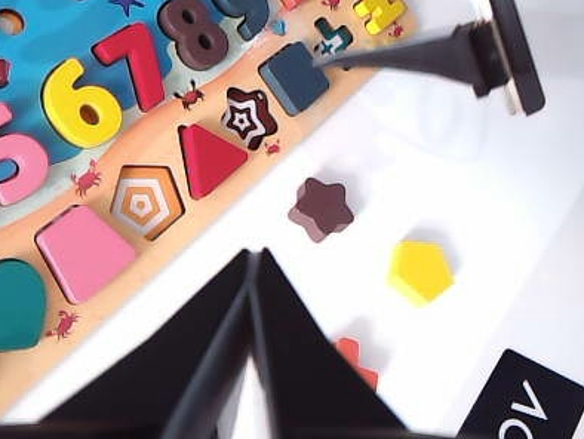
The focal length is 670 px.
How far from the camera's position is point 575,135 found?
0.507 metres

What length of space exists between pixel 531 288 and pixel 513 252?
6.5 centimetres

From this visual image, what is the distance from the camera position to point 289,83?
1.291 feet

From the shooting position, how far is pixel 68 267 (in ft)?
0.987

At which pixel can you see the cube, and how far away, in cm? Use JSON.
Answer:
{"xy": [294, 79], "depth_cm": 39.6}

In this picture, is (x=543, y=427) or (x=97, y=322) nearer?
(x=97, y=322)

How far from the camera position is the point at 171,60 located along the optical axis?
35.8cm

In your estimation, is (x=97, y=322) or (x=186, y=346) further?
(x=97, y=322)

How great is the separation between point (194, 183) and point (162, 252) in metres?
0.039

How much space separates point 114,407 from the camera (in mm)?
70

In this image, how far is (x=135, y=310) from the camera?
32.6cm

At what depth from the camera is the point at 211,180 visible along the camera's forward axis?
1.152 feet

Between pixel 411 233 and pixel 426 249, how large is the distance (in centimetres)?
2.0

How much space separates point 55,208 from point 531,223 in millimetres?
306

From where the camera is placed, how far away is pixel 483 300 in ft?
1.360

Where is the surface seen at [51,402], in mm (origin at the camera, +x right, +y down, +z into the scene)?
(-104, 79, 299)

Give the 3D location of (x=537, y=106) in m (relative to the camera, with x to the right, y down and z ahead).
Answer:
(0.105, -0.048, 0.285)

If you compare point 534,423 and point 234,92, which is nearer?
point 234,92
